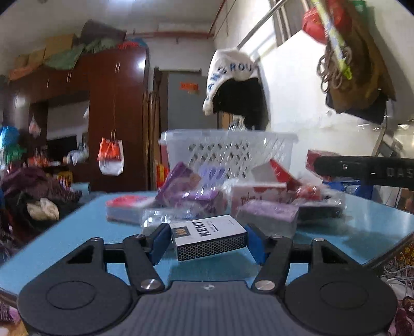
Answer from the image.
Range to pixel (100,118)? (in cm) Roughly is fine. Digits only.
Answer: 225
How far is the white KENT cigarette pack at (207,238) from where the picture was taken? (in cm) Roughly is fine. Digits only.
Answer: 13
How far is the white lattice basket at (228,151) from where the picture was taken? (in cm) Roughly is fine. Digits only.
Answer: 35
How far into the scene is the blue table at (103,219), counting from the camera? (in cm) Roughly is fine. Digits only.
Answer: 26
